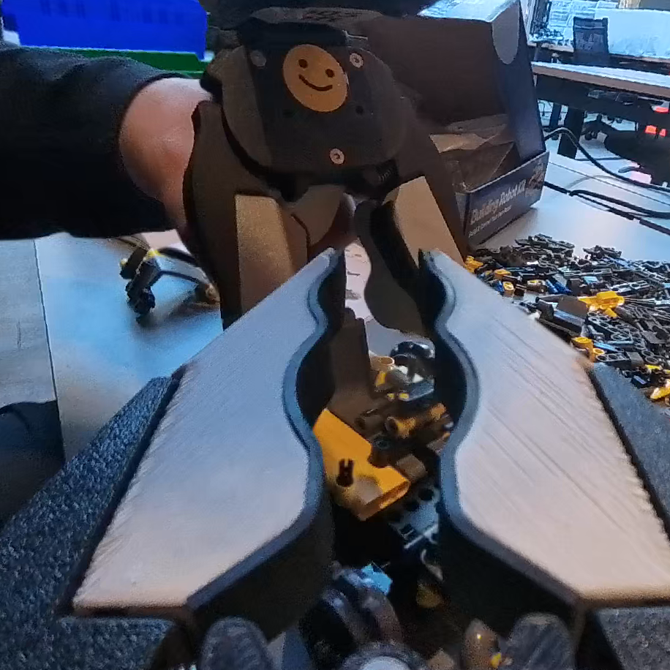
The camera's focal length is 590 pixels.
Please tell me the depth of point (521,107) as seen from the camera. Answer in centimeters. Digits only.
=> 52.1
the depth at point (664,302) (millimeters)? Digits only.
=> 407
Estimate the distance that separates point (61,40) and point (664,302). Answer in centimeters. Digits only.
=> 91.8
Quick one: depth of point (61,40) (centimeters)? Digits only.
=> 91.0
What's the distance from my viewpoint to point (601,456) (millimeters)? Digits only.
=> 78
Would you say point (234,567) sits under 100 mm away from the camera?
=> Yes
